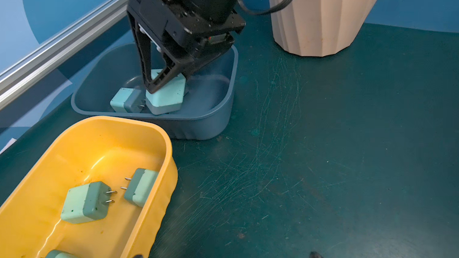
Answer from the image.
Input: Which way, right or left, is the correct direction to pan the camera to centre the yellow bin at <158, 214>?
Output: left
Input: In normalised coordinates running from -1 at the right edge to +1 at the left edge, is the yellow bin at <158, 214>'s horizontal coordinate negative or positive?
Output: positive
